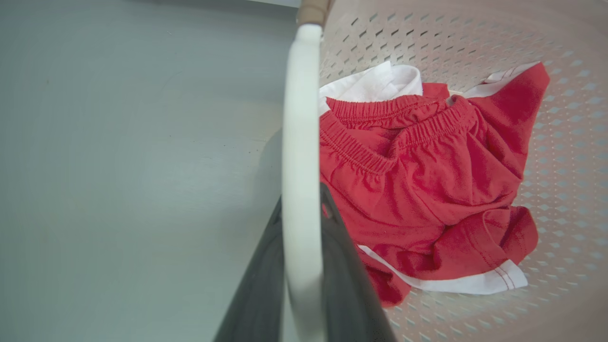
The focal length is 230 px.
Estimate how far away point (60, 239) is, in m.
0.194
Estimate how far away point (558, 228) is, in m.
0.218
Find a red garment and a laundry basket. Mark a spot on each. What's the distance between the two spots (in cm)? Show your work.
Red garment: at (423, 158), depth ~ 18.9 cm
Laundry basket: at (463, 39), depth ~ 17.0 cm
Difference across the image ~ 9.2 cm
Depth difference = 18.9 - 17.0 = 1.9 cm
Straight-line distance = sqrt(difference across the image**2 + depth difference**2) = sqrt(9.2**2 + 1.9**2) = 9.4 cm
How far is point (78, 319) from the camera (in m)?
0.196
